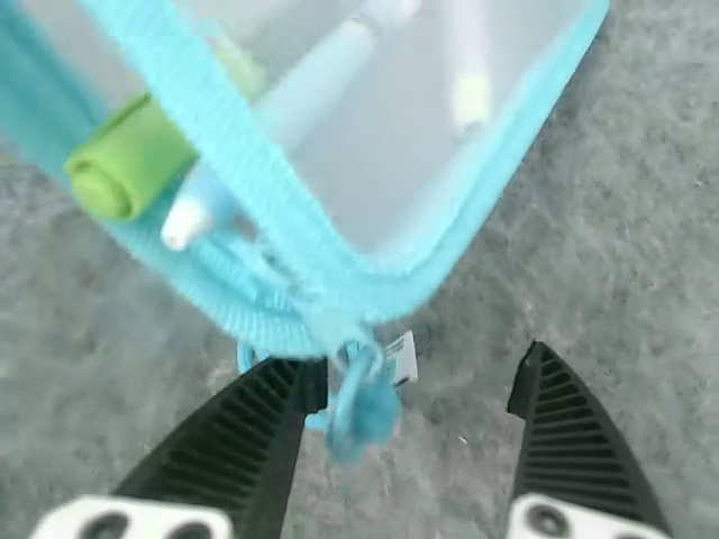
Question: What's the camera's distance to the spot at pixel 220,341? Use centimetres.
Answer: 19.5 cm

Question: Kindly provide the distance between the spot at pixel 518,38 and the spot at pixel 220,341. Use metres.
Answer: 0.172 m

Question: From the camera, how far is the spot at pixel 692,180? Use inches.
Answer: 8.3 in

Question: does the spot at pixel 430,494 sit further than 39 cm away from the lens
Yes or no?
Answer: no

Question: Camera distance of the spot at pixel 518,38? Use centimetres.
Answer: 21.1 cm

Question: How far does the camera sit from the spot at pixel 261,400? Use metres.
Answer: 0.105 m

